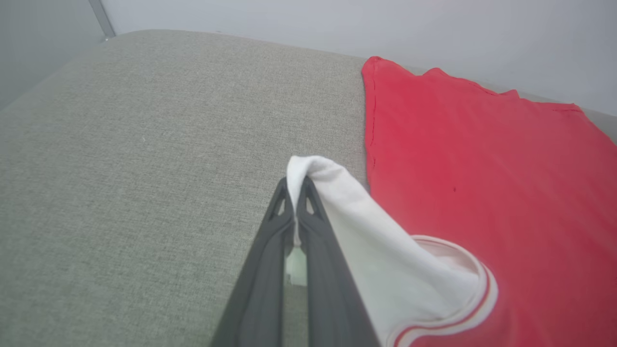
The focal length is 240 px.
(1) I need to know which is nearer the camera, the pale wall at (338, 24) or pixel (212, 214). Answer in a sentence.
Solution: Comparing how far the pale wall at (338, 24) and pixel (212, 214) are from the camera, the nearer is pixel (212, 214).
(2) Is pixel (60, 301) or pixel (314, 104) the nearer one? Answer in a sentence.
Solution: Pixel (60, 301) and pixel (314, 104) differ in depth, and the closer of them is pixel (60, 301).
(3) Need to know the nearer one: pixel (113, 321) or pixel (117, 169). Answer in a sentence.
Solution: Of pixel (113, 321) and pixel (117, 169), the camera is closer to pixel (113, 321).
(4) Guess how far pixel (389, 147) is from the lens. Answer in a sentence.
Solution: From the viewpoint of this photo, pixel (389, 147) is 0.234 m away.
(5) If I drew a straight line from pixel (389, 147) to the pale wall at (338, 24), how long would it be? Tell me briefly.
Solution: Straight-line distance, pixel (389, 147) to the pale wall at (338, 24): 0.381 m.
